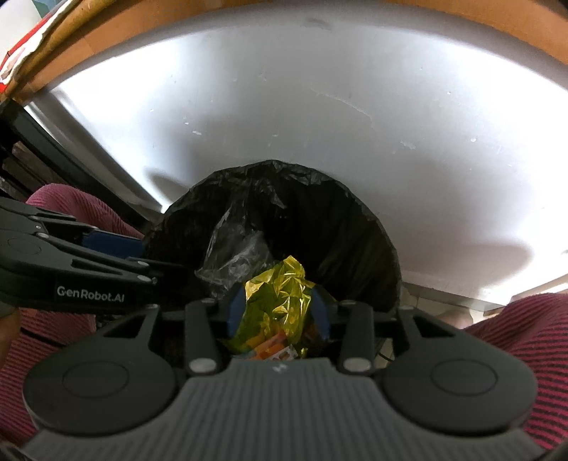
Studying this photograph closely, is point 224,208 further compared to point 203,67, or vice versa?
point 224,208

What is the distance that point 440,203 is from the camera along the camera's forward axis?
265 mm

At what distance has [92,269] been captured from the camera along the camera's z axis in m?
0.098

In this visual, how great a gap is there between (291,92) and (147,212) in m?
0.714

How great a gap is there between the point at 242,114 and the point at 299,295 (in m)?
0.223

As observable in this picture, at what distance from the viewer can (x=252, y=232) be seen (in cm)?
36.1

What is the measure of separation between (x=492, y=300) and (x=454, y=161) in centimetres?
43.8

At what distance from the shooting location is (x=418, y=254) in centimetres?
39.1

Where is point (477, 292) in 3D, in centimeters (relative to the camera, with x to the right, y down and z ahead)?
(40.4, 13.3, 42.7)

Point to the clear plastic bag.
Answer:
(234, 252)

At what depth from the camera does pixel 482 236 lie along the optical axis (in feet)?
0.911

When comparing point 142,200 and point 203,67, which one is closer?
point 203,67

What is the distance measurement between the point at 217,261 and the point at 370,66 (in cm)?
27.5

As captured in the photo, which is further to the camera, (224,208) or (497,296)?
(497,296)

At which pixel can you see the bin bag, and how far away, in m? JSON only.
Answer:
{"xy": [318, 213], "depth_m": 0.320}

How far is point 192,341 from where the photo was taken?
66mm

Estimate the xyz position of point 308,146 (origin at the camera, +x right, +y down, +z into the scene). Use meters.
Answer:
(0.028, -0.087, 0.274)

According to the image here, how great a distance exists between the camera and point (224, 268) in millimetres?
331

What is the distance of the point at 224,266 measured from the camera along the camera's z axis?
331 millimetres

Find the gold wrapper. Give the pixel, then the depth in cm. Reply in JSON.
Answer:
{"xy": [281, 294], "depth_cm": 32.7}
